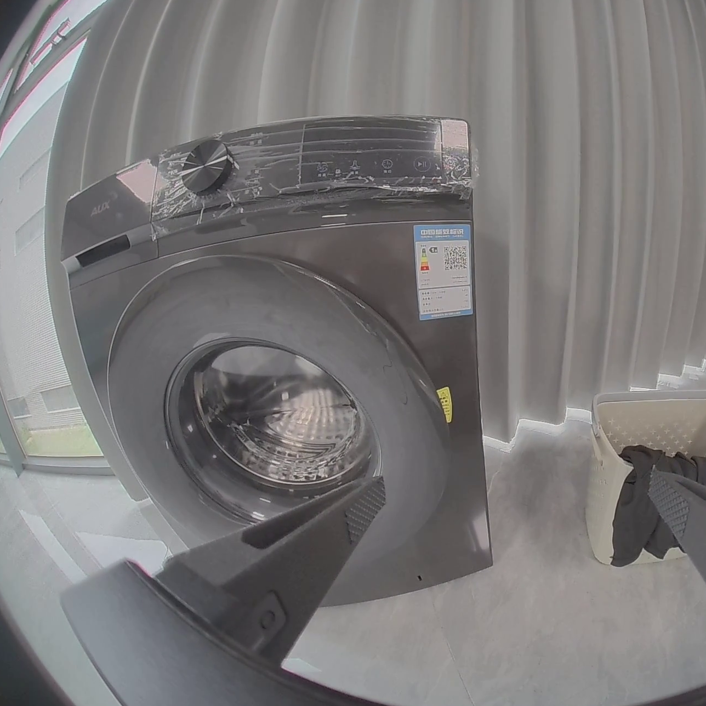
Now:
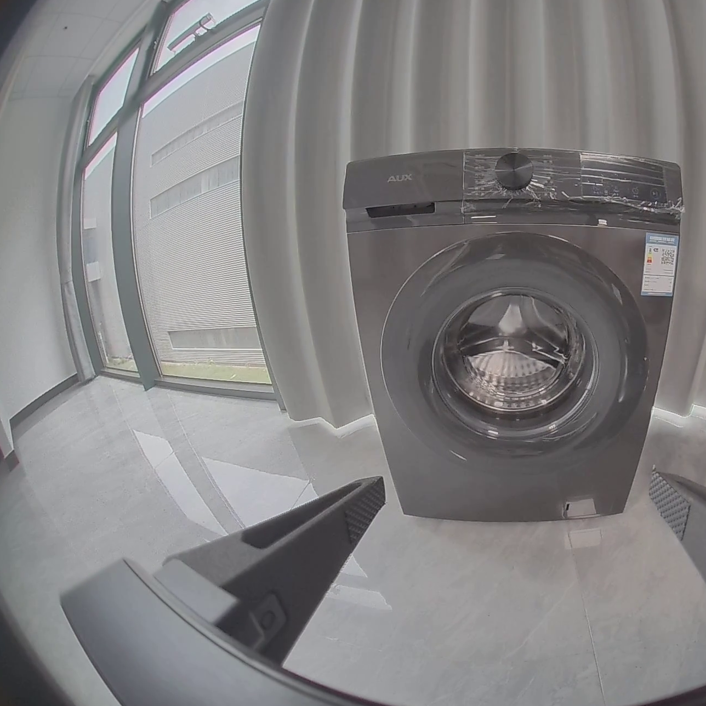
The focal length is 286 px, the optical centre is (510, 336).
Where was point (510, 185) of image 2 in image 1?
[203, 188]
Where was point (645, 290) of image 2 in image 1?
[426, 312]
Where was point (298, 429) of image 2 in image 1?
[144, 509]
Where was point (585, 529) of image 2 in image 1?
[453, 593]
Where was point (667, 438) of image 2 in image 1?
[541, 454]
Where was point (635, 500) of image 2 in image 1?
[506, 544]
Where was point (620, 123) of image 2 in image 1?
[440, 98]
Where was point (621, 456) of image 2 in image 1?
[462, 518]
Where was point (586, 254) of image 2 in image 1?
[319, 272]
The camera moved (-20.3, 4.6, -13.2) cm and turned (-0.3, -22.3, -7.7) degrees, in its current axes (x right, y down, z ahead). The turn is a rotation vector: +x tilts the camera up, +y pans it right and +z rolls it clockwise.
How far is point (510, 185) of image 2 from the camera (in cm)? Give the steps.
Match in image 1: (203, 188)
Lens distortion: too large to triangulate
Depth ≈ 40.8 cm
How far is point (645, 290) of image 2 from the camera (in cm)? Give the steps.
Match in image 1: (426, 312)
Lens distortion: too large to triangulate
Depth ≈ 47.6 cm
